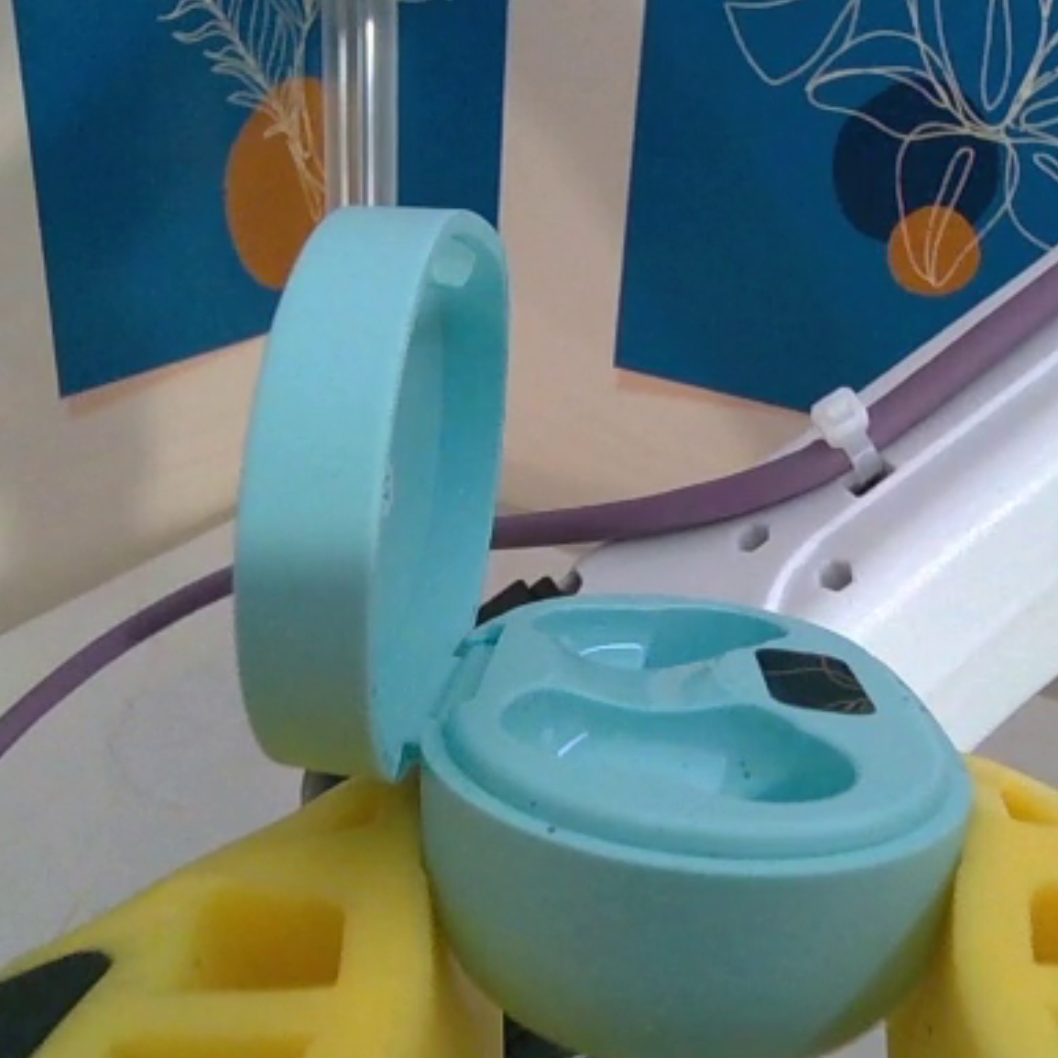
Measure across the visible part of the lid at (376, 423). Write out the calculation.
Real size ~ 4.2 cm
Edges: (333, 770), (403, 211)
Size in the image = sqrt((403 - 333)**2 + (770 - 211)**2) = 563 px
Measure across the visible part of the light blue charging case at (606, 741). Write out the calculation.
Real size ~ 6.0 cm
Edges: (265, 364), (864, 1026)
Size in the image = sqrt((864 - 265)**2 + (1026 - 364)**2) = 893 px
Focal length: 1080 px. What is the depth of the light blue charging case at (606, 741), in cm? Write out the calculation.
Distance = focal length * real size / size in the image = 1080 * 6.0 / 893 = 7.3 cm
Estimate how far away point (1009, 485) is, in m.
0.174
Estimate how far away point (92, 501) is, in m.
0.722
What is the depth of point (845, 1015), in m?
0.072
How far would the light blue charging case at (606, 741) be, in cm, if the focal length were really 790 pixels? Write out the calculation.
Distance = focal length * real size / size in the image = 790 * 6.0 / 893 = 5.3 cm
